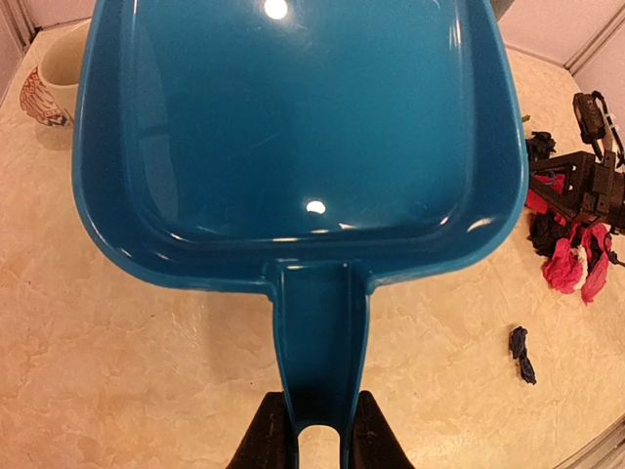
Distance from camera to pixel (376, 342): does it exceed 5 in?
Yes
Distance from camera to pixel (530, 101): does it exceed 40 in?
No
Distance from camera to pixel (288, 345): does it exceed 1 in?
Yes
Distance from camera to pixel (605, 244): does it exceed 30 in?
No
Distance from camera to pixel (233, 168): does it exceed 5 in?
No
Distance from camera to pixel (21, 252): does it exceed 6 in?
Yes
